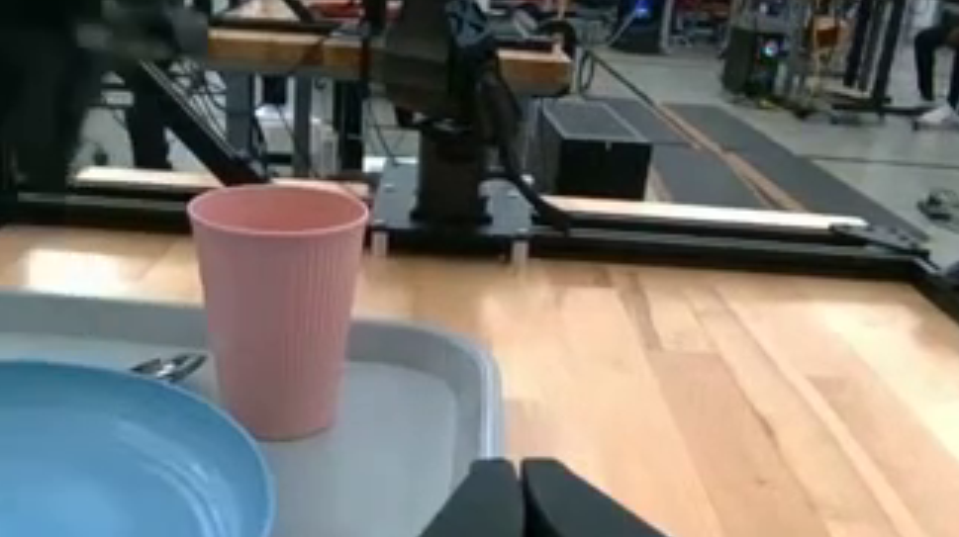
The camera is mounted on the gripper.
1. In a 1x2 grid whose cells are indexed by decreasing x, which cell contains the cup, column 1 or column 0?
Column 1
2. Would you need to add to the cup's x-coordinate to reach the centre's x?
Yes
